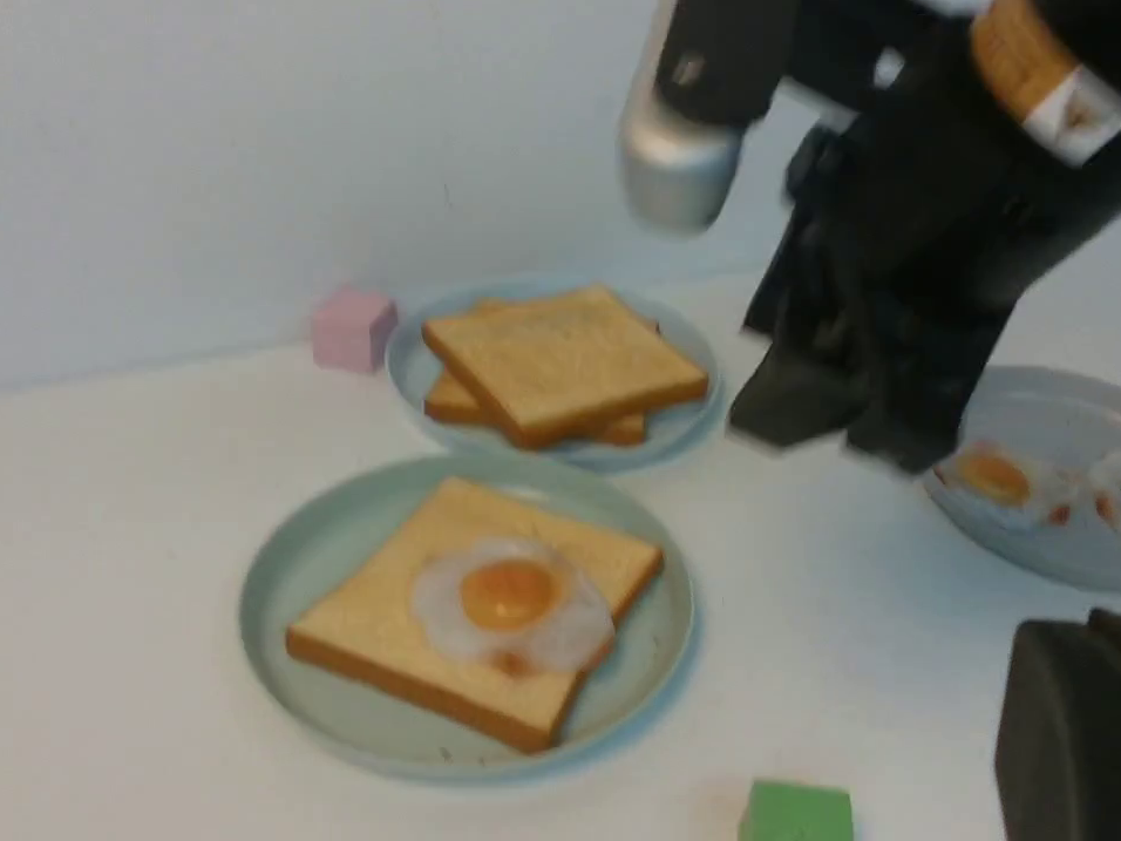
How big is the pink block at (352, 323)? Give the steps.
Real size ≈ 5.0 cm
Edges: (344, 371), (359, 289)
Size in pixels = √((359 − 344)² + (371 − 289)²) = 83 px
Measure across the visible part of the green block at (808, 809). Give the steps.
Real size ≈ 3.9 cm
Edges: (745, 809), (853, 809)
Size in pixels = 853 − 745 = 108 px
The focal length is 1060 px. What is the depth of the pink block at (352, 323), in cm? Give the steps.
Distance = focal length × real size ÷ size in pixels = 1060 × 5.0 ÷ 83 = 63.9 cm
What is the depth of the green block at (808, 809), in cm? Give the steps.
Distance = focal length × real size ÷ size in pixels = 1060 × 3.9 ÷ 108 = 38.3 cm
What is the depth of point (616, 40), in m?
0.606
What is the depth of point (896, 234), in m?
0.269
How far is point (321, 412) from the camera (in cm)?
58.6
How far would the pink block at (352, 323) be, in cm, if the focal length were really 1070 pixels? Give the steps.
Distance = focal length × real size ÷ size in pixels = 1070 × 5.0 ÷ 83 = 64.5 cm
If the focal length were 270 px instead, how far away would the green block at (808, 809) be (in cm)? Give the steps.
Distance = focal length × real size ÷ size in pixels = 270 × 3.9 ÷ 108 = 9.8 cm
